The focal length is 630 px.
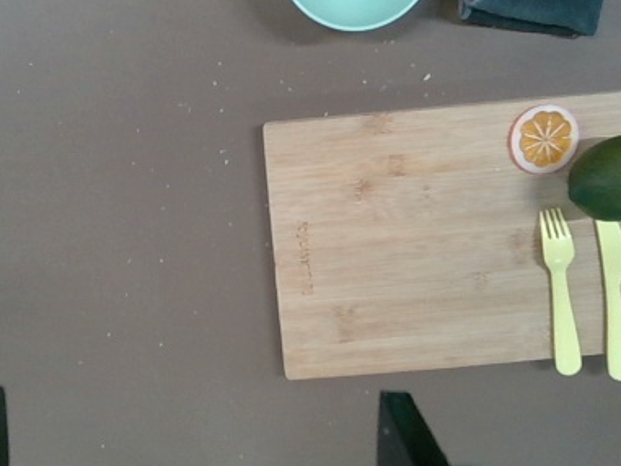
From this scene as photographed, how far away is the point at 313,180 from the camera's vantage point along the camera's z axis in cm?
53.9

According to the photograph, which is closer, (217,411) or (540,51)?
(540,51)

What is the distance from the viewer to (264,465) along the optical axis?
0.635 metres

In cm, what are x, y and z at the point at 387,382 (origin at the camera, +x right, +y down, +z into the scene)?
(7.0, 13.9, 61.7)

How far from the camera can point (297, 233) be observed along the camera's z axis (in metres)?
0.552

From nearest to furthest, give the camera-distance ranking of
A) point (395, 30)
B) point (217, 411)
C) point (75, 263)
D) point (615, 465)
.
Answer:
point (395, 30) < point (75, 263) < point (217, 411) < point (615, 465)

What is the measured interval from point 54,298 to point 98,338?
2.17 inches

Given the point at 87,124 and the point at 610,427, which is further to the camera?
the point at 610,427

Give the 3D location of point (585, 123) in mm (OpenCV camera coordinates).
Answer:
(227, -92, 542)

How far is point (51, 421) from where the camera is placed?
1.983 feet

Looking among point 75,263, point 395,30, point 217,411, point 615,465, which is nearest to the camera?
point 395,30

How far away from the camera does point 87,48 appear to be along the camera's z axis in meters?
0.502

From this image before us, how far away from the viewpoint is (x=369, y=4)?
48.6 cm

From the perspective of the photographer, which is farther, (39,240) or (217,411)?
(217,411)

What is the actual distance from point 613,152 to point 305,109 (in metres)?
0.241

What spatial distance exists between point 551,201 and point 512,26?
0.496ft

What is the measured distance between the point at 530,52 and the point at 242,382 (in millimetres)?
389

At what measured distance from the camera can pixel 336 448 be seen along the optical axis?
63.5cm

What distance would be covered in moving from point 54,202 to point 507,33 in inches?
16.31

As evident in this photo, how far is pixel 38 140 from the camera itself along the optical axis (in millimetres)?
522

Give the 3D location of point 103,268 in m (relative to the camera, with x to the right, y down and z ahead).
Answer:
(-0.189, 0.032, 0.562)

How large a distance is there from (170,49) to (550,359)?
0.439m

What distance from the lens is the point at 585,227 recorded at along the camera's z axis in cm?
57.0
